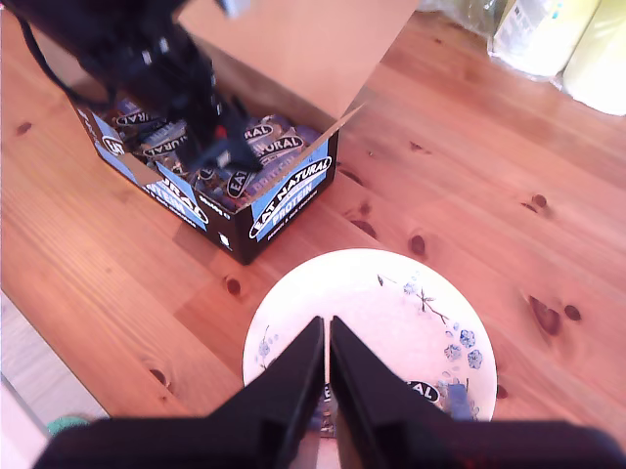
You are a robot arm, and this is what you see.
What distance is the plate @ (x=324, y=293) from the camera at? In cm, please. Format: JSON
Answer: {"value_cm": 39.5}
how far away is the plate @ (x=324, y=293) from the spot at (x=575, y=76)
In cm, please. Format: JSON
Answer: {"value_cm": 44.2}
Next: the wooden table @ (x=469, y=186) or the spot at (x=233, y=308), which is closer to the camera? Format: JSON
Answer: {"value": "spot at (x=233, y=308)"}
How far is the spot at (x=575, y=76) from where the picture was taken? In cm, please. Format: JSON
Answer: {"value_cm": 56.3}
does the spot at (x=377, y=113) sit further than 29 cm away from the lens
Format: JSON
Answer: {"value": true}
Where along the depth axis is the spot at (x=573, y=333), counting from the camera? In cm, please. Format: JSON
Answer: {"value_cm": 39.7}
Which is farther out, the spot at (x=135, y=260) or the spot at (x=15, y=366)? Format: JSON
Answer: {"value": "spot at (x=135, y=260)"}
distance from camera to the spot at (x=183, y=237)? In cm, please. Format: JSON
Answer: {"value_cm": 44.1}
